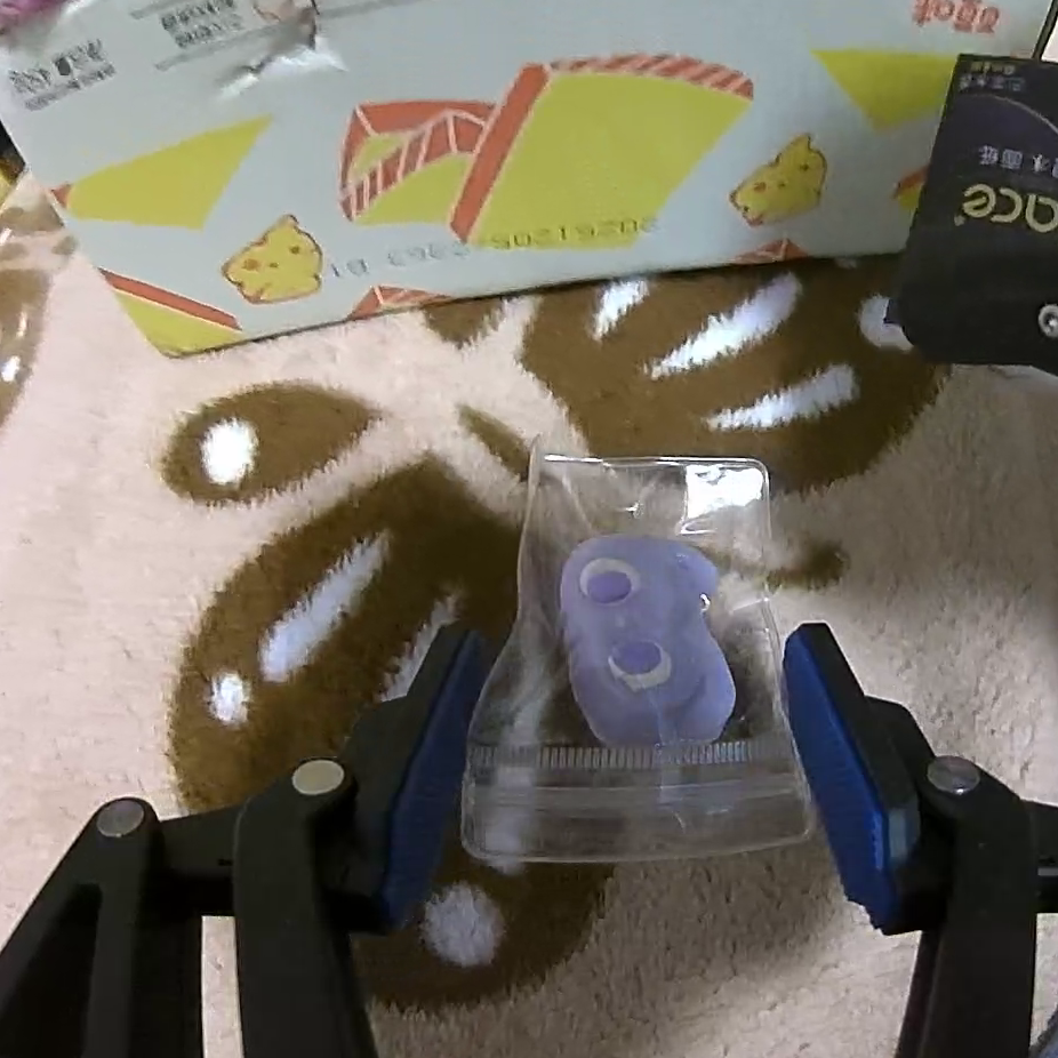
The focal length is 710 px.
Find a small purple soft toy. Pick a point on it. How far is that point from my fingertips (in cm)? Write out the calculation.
Where the fingertips would meet: at (633, 643), depth ≈ 13.1 cm
Small purple soft toy: at (647, 665), depth ≈ 10.4 cm
Forward = object depth - fingertip depth = 10.4 - 13.1 = -2.7 cm
Right of the fingertips ≈ 0.2 cm
Down from the fingertips ≈ -0.3 cm
Total distance = sqrt(forward^2 + right^2 + down^2) = sqrt((-2.7)^2 + 0.2^2 + (-0.3)^2) = 2.7 cm
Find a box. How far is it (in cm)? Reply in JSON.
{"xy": [647, 31], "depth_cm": 12.0}
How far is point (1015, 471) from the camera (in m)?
0.17
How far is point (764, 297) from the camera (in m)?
0.19
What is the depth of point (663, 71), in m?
0.13
